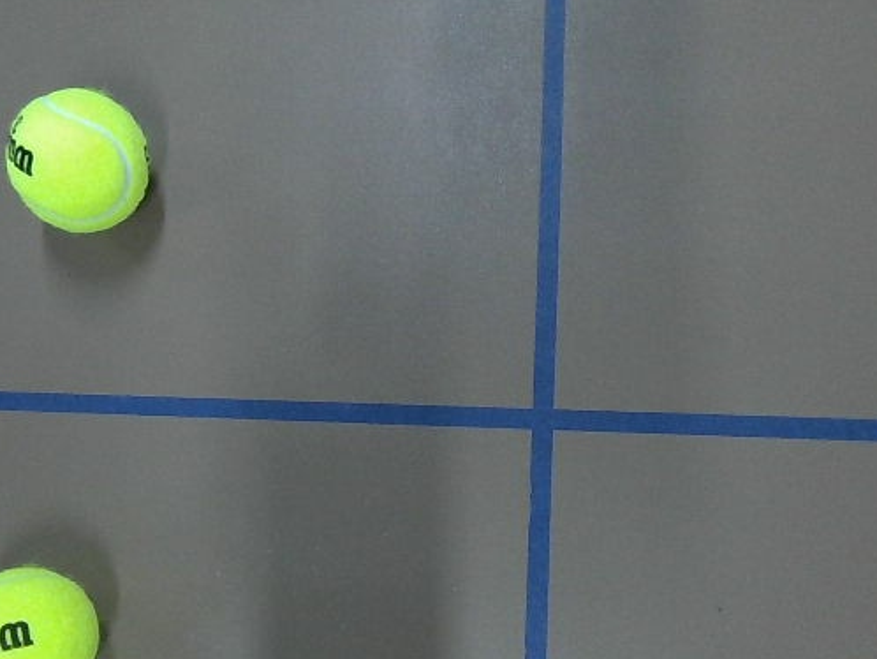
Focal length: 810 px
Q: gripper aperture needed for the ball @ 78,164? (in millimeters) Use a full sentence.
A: The ball @ 78,164 measures 66 mm across.
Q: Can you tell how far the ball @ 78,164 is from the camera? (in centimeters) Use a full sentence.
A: The distance from the camera to the ball @ 78,164 is 37.8 cm.
